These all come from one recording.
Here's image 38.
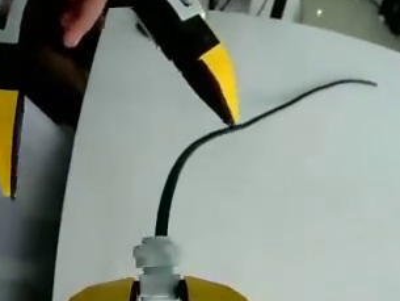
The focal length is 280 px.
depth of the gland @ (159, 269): 11.1 cm.
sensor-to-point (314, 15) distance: 219.8 cm.
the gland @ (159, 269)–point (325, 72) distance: 47.2 cm.
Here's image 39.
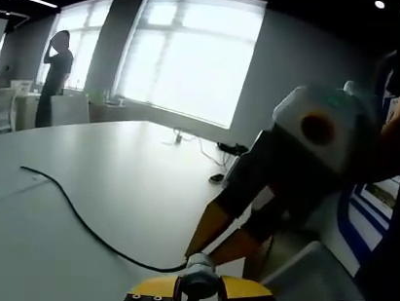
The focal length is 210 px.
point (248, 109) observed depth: 221.7 cm.
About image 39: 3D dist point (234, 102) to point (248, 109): 21.9 cm.
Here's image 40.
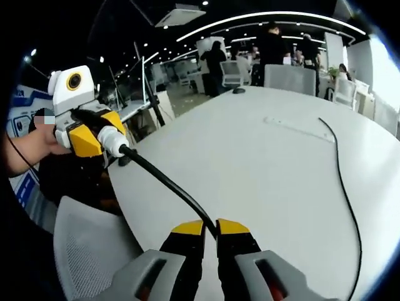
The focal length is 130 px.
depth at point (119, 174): 42.3 cm.
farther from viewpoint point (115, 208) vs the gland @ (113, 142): Point (115, 208).
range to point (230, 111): 62.4 cm.
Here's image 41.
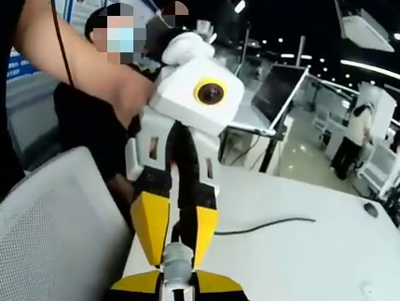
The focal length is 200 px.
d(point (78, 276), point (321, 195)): 77.6 cm.
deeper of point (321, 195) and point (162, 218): Point (321, 195).
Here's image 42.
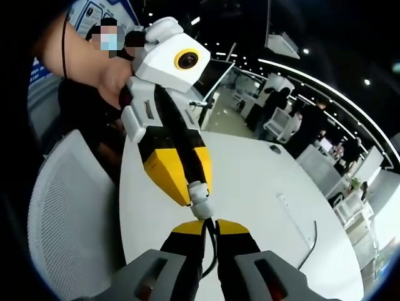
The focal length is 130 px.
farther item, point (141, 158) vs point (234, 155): Point (234, 155).
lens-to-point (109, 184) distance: 29.6 cm.
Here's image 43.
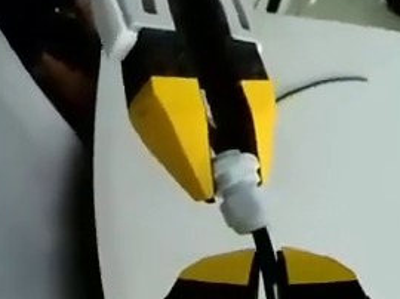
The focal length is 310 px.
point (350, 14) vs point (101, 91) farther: Point (350, 14).
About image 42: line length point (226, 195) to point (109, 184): 36.1 cm.
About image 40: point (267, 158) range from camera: 33.4 cm.
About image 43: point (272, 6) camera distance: 75.8 cm.
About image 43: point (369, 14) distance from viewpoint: 253.4 cm.
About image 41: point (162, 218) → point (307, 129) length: 552.5 cm.
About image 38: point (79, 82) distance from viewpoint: 58.5 cm.
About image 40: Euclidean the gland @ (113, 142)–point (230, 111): 60.4 cm.
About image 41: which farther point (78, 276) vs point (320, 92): Point (320, 92).
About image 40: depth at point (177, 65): 437.0 cm.
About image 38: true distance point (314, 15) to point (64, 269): 267.7 cm.
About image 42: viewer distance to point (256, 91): 460.9 cm.
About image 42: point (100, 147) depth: 52.4 cm.
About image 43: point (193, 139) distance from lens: 11.5 cm.
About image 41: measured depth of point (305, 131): 464.5 cm.
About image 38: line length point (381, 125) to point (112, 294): 49.3 cm.
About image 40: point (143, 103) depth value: 54.6 cm.
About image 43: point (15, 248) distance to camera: 24.9 cm.
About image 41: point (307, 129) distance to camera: 475.7 cm.
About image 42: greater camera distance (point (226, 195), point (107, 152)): Point (107, 152).
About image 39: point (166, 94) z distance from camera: 260.6 cm.
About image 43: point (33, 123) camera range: 32.1 cm.
